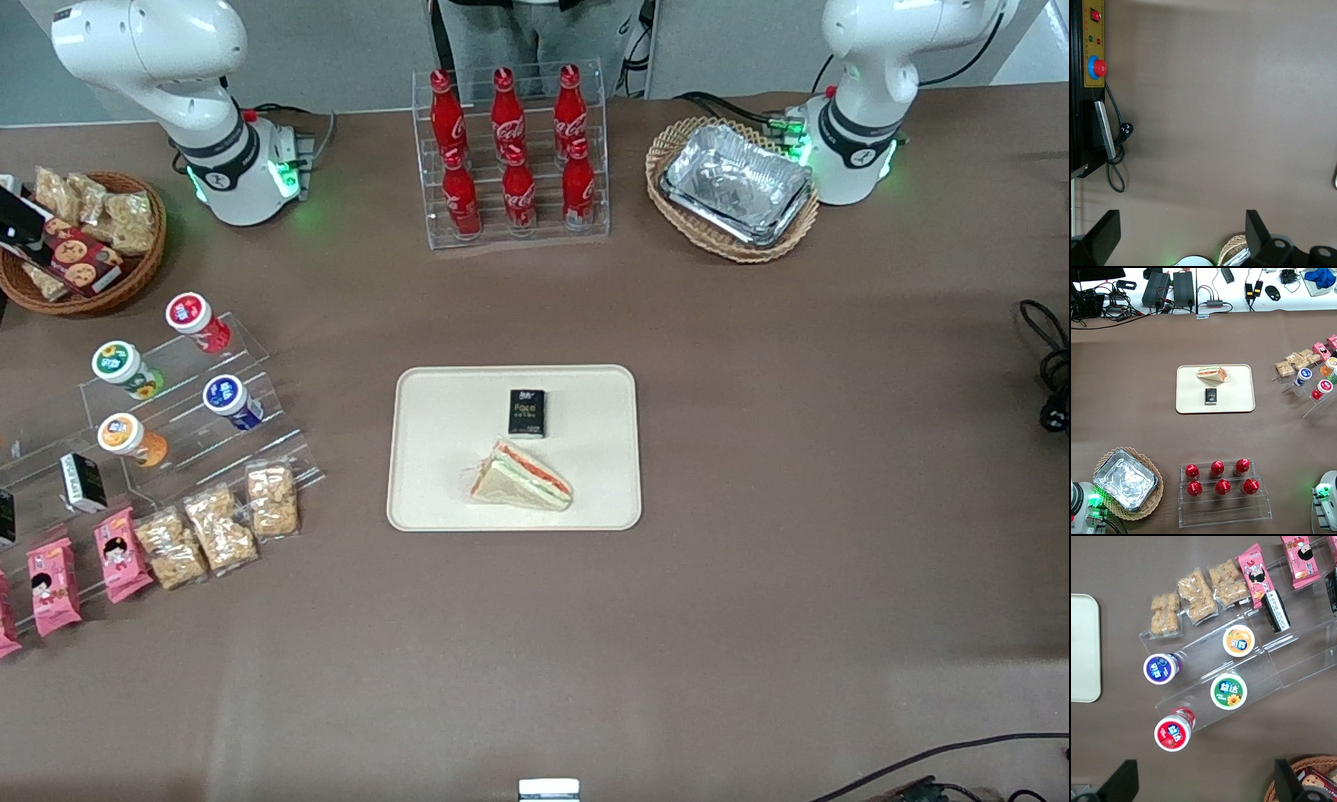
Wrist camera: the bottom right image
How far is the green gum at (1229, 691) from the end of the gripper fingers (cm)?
approx 19.6 cm
